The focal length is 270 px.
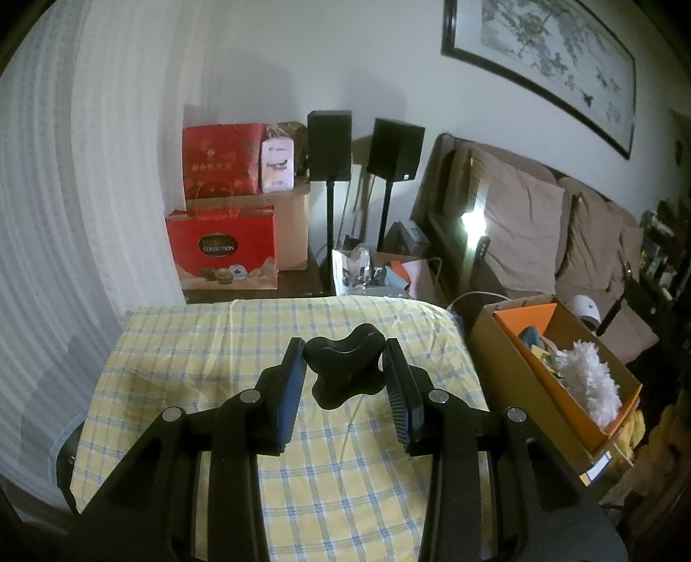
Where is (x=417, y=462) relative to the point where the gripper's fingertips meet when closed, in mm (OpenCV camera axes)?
(88, 180, 119)

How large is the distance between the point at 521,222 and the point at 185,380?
44.30 inches

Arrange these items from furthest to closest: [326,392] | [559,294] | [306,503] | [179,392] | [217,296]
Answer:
[559,294] → [217,296] → [179,392] → [306,503] → [326,392]

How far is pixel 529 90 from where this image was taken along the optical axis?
0.812 m

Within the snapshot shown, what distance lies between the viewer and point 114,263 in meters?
0.364

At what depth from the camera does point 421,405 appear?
0.069m

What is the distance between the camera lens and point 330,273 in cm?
81.9

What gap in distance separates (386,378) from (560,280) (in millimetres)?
1404

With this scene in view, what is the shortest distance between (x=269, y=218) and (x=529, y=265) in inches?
37.71

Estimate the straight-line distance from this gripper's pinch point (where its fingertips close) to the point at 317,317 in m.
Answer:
0.321

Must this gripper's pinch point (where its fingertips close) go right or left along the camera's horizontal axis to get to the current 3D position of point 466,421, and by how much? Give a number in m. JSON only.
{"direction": "right", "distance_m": 0.034}

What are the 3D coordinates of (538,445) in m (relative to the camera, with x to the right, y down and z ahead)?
(0.052, 0.045, 0.046)

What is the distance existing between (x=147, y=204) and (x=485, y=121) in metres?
1.301

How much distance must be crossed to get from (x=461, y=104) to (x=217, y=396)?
1288mm

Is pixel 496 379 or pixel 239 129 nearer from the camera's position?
pixel 496 379

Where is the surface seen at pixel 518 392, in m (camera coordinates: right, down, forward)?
(0.265, 0.172, 0.313)

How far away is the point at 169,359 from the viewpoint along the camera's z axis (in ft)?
1.088

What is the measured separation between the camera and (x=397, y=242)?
1.135 m

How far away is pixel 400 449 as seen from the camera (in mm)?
266

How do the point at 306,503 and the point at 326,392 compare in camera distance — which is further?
the point at 306,503

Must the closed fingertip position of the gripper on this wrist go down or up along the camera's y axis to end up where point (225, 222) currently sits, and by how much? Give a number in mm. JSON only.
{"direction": "up", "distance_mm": 179}

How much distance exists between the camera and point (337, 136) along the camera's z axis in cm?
71.2

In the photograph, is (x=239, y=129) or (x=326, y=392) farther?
(x=239, y=129)

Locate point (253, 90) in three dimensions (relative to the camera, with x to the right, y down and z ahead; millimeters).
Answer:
(-360, -752, 831)

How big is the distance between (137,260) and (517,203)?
1221 mm

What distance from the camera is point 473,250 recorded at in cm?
67.2

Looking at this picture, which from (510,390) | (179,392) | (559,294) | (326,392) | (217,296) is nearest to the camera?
(326,392)
